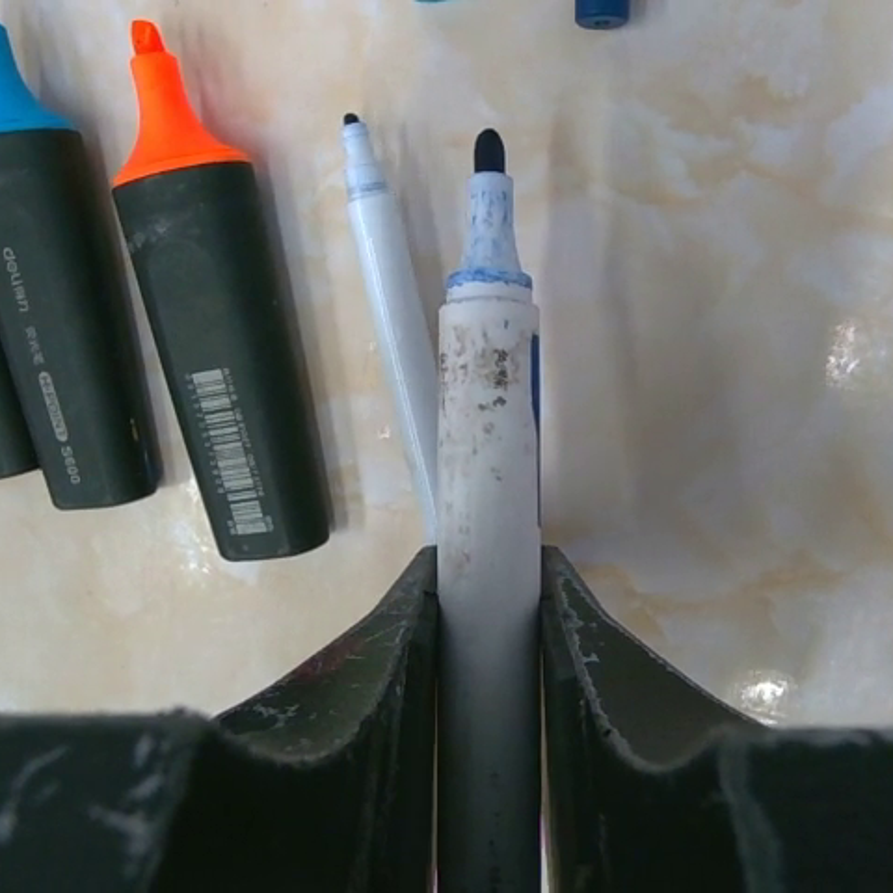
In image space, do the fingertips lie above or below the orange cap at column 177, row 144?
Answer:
below
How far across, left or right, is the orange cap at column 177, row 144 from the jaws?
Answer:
0.056 m to the left
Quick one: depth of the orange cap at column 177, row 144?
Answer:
0.142 m
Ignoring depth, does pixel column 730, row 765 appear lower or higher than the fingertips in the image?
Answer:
lower
